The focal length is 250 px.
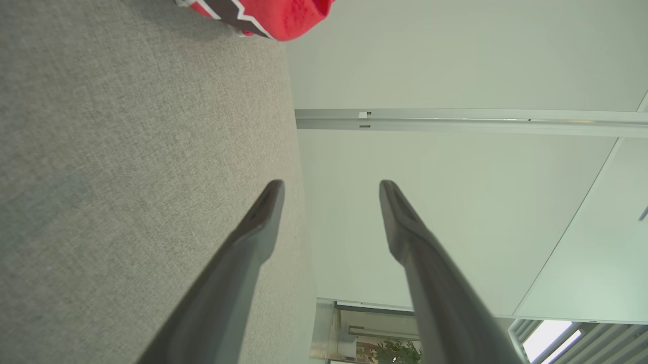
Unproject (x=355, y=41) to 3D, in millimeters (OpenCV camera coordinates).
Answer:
(82, -338, 618)

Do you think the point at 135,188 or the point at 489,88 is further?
the point at 489,88

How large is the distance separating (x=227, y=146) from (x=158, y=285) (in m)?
0.110

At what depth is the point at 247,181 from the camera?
242 millimetres

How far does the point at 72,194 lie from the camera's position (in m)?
0.104

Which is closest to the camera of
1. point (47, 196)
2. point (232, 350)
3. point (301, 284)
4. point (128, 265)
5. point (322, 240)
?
point (232, 350)

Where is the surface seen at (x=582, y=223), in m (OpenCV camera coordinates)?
(0.861, 0.161, 0.779)

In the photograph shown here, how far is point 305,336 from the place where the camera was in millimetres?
521

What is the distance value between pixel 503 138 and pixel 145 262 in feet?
2.707

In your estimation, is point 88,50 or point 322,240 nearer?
point 88,50

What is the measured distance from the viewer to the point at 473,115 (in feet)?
2.150

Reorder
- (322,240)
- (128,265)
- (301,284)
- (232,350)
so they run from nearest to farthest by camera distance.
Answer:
(232,350), (128,265), (301,284), (322,240)

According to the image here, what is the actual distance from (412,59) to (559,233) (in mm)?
787

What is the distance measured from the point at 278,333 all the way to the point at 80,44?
14.92 inches

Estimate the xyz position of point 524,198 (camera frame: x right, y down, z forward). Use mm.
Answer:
(637, 75, 765)

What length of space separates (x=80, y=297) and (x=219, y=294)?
0.343 feet

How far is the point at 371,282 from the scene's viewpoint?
1.123 metres

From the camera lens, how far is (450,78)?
61.8 centimetres

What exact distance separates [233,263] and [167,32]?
0.482 ft

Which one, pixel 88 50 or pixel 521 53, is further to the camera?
pixel 521 53

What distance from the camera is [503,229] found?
841mm

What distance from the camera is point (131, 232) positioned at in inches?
5.17

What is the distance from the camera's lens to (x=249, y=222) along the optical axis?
8.3 cm
